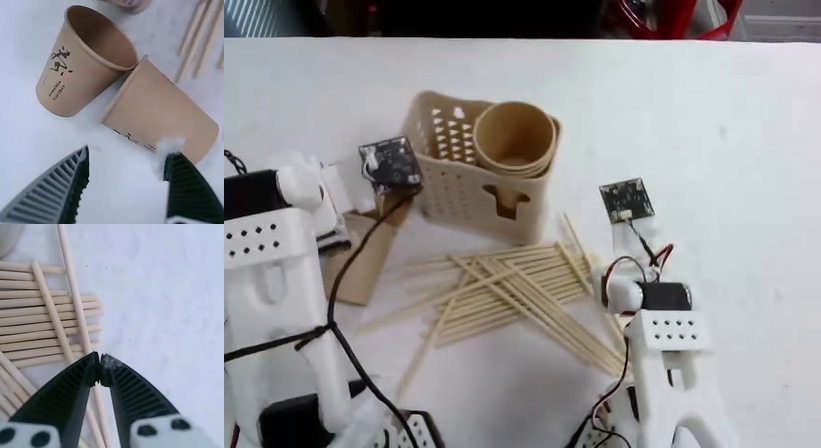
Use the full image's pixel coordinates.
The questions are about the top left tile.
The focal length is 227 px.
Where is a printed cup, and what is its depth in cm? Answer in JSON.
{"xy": [75, 76], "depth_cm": 18.4}
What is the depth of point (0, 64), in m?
0.293
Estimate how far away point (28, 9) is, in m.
0.255
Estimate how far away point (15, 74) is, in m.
0.289
